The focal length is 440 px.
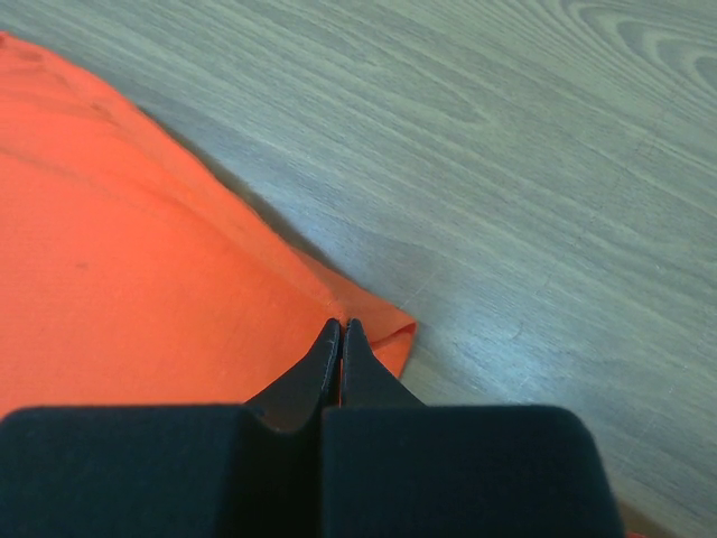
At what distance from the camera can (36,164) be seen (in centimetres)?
25.6

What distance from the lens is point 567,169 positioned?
220 millimetres

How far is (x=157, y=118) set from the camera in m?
0.252

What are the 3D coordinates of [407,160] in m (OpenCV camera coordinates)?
(0.024, -0.058, 0.231)

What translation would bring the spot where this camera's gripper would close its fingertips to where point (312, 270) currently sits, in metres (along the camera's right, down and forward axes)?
(-0.020, -0.020, 0.079)

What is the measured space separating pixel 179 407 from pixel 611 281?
223 mm

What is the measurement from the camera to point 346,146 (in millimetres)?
236

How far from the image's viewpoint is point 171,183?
24.4 cm

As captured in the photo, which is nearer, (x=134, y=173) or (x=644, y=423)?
(x=644, y=423)

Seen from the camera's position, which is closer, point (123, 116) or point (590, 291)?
point (590, 291)

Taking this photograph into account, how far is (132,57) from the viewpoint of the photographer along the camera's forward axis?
0.259 metres

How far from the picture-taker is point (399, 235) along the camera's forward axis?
0.746ft

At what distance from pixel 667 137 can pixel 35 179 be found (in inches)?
13.64

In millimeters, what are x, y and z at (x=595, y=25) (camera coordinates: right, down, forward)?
(121, -128, 226)

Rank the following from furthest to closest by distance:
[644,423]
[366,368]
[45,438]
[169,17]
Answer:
[169,17] → [644,423] → [366,368] → [45,438]

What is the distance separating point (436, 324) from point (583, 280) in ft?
0.244

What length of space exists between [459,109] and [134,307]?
8.13 inches

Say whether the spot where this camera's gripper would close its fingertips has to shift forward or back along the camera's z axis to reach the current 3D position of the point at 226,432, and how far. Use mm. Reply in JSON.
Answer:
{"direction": "back", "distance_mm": 113}

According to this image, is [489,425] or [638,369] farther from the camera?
[638,369]

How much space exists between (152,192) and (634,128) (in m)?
0.257

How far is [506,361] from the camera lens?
214 millimetres

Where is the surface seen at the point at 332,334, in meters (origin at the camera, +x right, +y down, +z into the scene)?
(-0.009, 0.019, 0.129)

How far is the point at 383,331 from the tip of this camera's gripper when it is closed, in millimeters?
74

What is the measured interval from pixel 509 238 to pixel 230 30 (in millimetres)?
196

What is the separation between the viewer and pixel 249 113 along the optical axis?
245 mm

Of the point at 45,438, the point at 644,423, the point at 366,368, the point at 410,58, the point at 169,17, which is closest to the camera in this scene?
the point at 45,438

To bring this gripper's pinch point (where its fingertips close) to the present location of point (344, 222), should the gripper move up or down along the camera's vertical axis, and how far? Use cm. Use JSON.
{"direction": "up", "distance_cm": 4.5}
